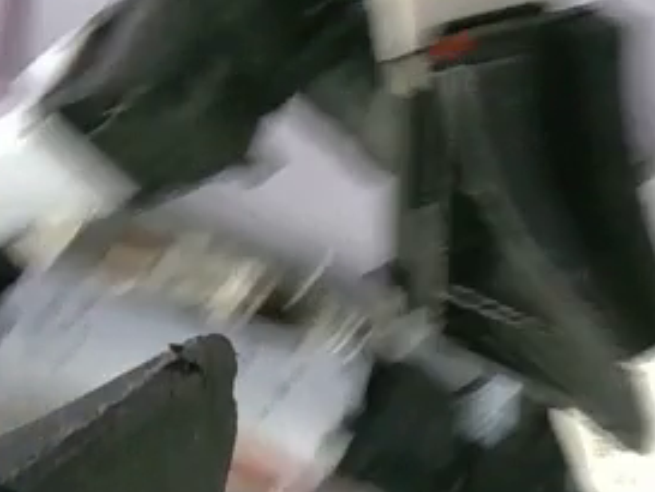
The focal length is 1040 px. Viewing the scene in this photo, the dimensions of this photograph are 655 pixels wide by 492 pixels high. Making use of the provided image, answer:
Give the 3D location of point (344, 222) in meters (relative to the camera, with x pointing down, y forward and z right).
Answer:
(-0.022, 0.954, 0.019)

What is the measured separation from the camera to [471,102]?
28.3 cm

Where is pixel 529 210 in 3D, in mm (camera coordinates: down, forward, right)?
(-10, 291, 58)

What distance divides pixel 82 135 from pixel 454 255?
0.171m

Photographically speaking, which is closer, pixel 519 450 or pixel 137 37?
pixel 137 37

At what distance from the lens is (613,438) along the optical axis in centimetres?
29.9

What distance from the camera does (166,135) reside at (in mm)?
399

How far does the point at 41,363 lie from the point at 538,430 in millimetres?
298

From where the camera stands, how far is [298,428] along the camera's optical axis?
0.576 m

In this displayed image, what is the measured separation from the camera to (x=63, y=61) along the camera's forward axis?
1.420 ft

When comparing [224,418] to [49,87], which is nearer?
[224,418]

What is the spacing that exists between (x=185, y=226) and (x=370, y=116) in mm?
641

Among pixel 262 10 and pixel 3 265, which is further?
pixel 3 265

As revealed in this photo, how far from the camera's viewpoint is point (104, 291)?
1.966 ft

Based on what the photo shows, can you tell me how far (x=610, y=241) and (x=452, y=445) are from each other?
12.37 inches

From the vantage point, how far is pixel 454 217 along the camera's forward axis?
0.308 metres

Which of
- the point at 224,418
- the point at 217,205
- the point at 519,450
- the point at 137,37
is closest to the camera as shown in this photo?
the point at 224,418

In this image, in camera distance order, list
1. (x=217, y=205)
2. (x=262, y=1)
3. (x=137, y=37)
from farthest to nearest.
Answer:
(x=217, y=205) > (x=137, y=37) > (x=262, y=1)

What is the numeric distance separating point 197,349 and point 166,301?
1.525 ft

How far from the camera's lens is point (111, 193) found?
1.443 feet

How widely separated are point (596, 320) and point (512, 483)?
14.00 inches

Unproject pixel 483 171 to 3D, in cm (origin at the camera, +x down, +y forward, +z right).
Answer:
(-2.1, 29.2, 4.5)

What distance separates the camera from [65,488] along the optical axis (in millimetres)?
103
